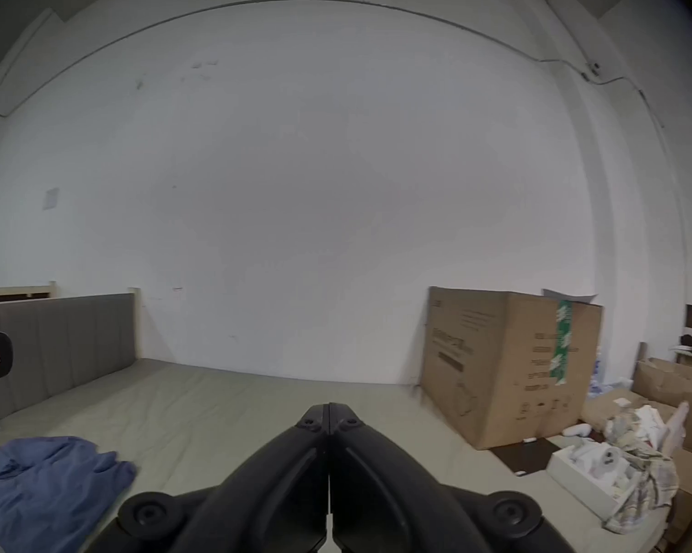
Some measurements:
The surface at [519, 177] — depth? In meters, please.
Around 1.296m
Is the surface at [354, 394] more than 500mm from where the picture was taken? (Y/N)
Y
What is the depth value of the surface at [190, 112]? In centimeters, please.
Around 114.9cm
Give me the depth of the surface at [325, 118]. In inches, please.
Around 47.9in
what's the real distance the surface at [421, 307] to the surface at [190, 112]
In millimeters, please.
Around 1689mm
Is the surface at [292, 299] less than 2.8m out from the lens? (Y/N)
Y
